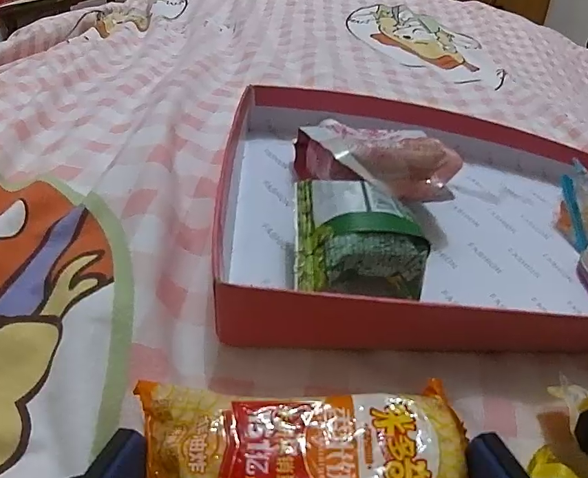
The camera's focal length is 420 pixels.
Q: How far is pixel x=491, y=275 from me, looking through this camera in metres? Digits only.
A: 0.194
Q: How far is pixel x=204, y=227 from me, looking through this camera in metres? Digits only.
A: 0.197
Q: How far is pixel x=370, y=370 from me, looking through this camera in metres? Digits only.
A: 0.150
